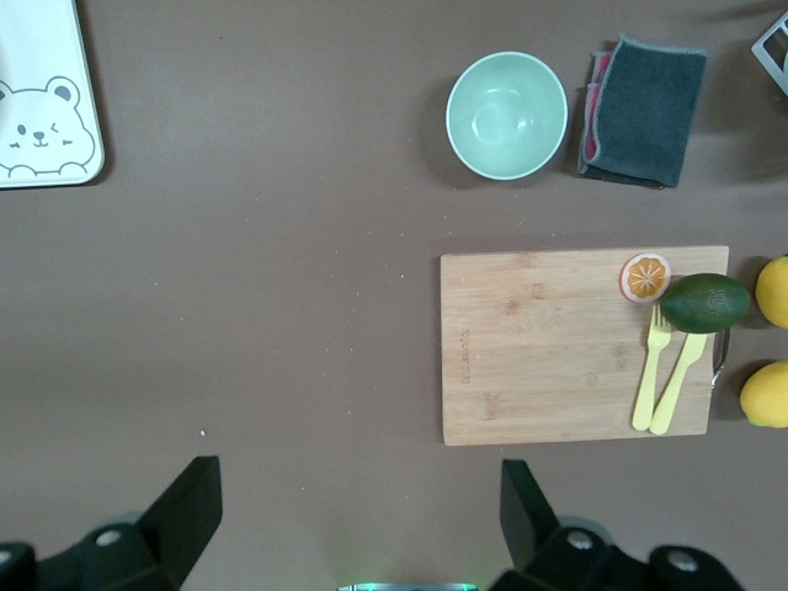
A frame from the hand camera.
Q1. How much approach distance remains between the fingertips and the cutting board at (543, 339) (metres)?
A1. Close to 0.396 m.

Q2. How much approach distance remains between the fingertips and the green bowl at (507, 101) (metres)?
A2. Close to 0.363 m.

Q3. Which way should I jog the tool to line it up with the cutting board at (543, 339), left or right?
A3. Right, I think.

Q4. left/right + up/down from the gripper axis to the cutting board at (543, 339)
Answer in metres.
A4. Move 0.188 m right and 0.036 m down.

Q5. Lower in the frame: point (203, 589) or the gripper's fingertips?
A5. Point (203, 589) is lower in the frame.

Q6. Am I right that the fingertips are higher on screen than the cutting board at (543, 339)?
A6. No.

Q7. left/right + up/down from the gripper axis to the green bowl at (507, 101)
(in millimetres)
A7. It's 131 mm right and 226 mm up in the gripper's frame.

